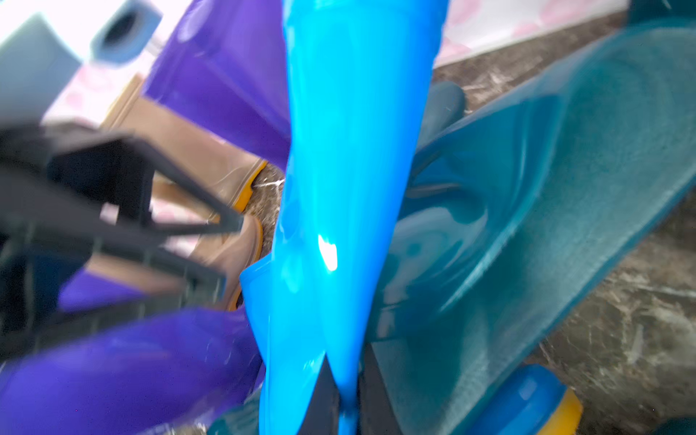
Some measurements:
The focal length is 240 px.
Q1. If you measured straight from the spot at [62, 20] to the spot at [358, 124] with a ruler, what would you get? Answer in a sentence.
A1. It comes to 107 millimetres.

Q2. Which of these is closer to the viewer: the spot at [62, 20] or the spot at [368, 54]? Answer in a sentence.
A2. The spot at [368, 54] is nearer the lens.

Q3. Nearer to camera: the spot at [358, 124], or the spot at [106, 15]? Answer in a sentence.
A3. The closer one is the spot at [358, 124].

Q4. camera to the spot at [606, 413] distance pls
Tell me briefly.
A4. About 183 millimetres from the camera.

Q5. Which is closer: the spot at [593, 320], the spot at [131, 150]? Answer in a sentence.
A5. That would be the spot at [131, 150].

Q6. Next, the distance between the spot at [606, 413] and the spot at [593, 320]. Tell me briefly.
A6. Close to 62 millimetres.

Q7. In three-dimensional space, how far apart are the spot at [368, 54] and the spot at [106, 15]? Answer in a sentence.
A7. That's roughly 103 millimetres.

